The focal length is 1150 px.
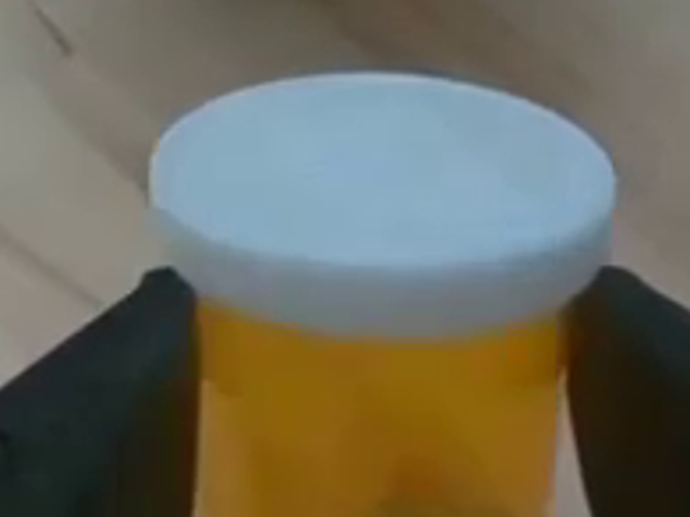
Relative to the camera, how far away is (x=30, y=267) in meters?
0.188

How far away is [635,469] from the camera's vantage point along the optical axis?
9.3cm

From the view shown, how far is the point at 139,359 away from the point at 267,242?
1.8 cm

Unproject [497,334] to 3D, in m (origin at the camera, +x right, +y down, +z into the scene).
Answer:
(0.013, 0.006, 0.100)

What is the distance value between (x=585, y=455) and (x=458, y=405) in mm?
12

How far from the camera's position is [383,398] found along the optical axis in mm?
102

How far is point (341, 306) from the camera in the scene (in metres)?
0.097

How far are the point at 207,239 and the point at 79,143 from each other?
10.9 cm

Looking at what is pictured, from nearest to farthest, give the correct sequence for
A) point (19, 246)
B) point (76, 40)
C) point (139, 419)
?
1. point (139, 419)
2. point (19, 246)
3. point (76, 40)

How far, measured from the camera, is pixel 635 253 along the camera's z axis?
187 millimetres

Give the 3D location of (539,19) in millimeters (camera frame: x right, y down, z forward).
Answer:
(36, -44, 212)

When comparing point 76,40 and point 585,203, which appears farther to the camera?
point 76,40

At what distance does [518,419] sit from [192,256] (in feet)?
0.108

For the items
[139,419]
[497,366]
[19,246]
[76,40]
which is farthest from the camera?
[76,40]

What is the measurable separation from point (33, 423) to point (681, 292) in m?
0.131

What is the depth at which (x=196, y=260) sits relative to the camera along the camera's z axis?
101mm

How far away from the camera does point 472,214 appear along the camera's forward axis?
0.336ft

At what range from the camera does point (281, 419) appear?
0.104 meters

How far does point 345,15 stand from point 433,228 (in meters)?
0.122

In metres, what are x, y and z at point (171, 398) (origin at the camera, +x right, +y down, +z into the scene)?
(-0.013, 0.010, 0.087)

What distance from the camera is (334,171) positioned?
0.108 meters

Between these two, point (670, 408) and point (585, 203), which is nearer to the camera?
point (670, 408)
